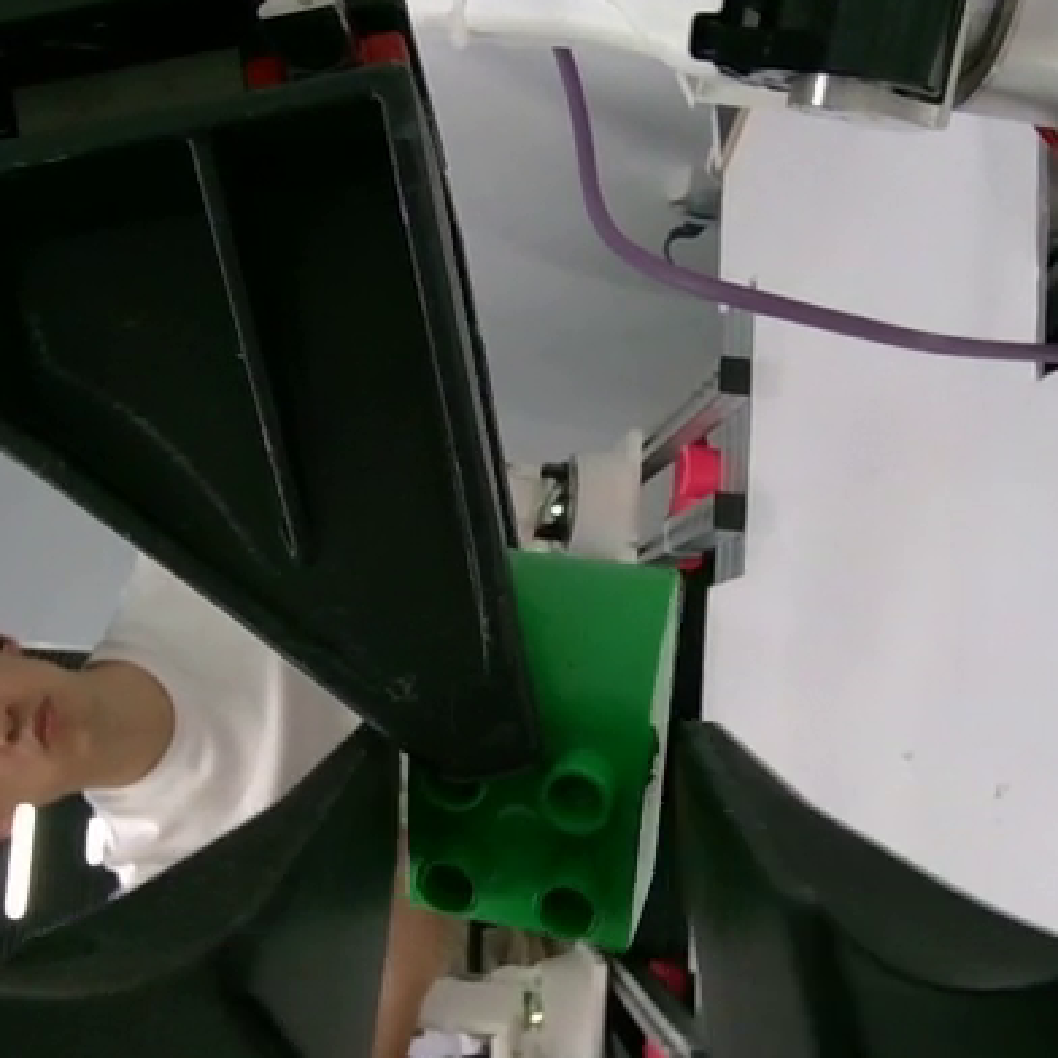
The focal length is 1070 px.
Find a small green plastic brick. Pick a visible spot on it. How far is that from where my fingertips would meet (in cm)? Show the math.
Where the fingertips would meet: at (539, 737), depth ≈ 14.9 cm
Small green plastic brick: at (543, 851), depth ≈ 13.3 cm
Forward = object depth - fingertip depth = 13.3 - 14.9 = -1.6 cm
Right of the fingertips ≈ 0.1 cm
Down from the fingertips ≈ 1.2 cm
Total distance = sqrt(forward^2 + right^2 + down^2) = sqrt((-1.6)^2 + 0.1^2 + 1.2^2) = 2.0 cm
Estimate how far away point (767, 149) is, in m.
0.819
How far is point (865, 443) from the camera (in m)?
0.606
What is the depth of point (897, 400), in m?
0.567
